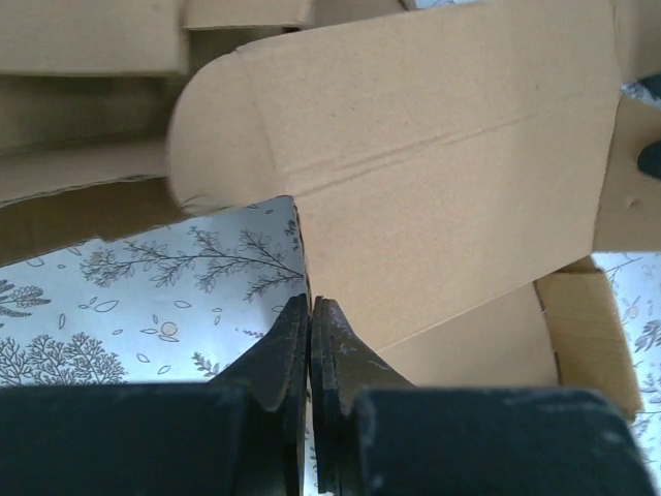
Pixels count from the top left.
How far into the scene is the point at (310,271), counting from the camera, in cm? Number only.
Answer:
16
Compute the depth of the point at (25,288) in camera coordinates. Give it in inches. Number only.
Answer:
8
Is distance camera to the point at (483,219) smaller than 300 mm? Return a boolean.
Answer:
true
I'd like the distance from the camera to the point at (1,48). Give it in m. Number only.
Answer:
0.14
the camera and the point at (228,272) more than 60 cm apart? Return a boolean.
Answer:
false
